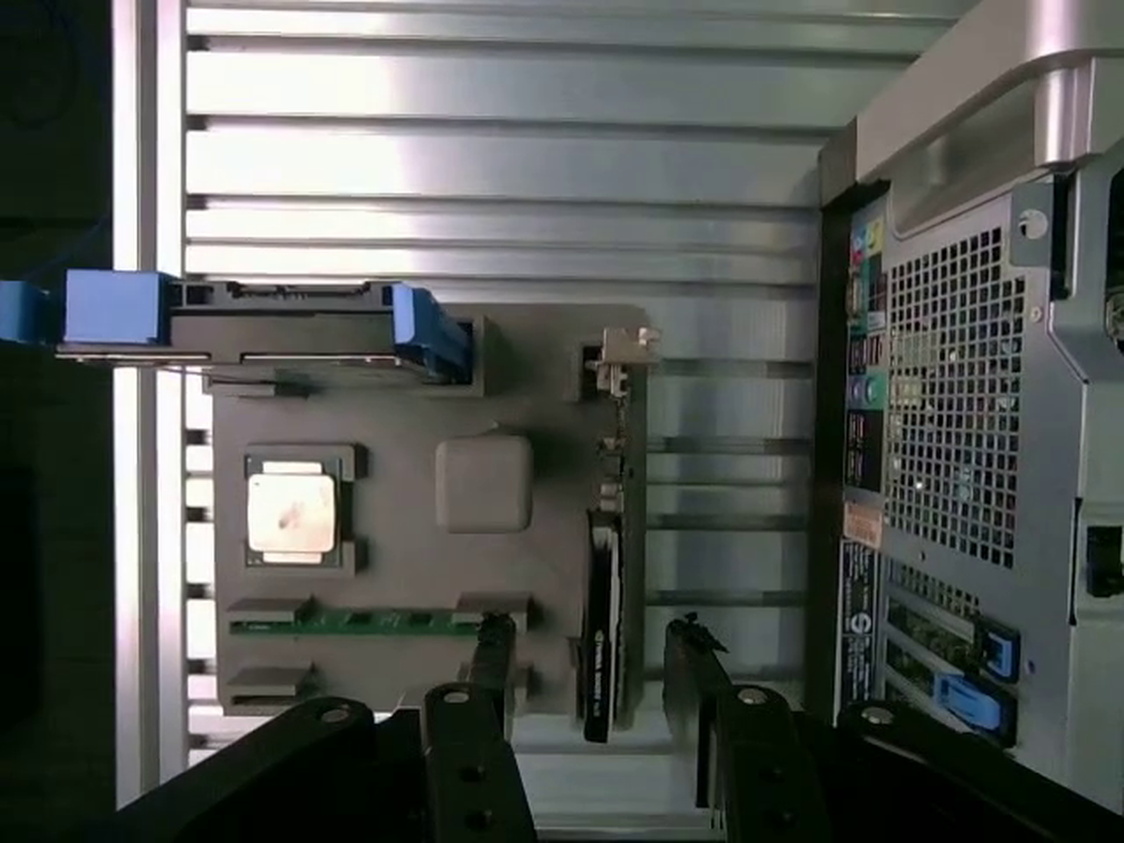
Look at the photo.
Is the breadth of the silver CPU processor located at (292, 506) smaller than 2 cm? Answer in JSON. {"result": false}
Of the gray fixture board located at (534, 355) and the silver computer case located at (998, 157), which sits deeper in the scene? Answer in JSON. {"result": "gray fixture board"}
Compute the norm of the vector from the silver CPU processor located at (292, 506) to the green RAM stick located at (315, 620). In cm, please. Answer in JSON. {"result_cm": 5.6}
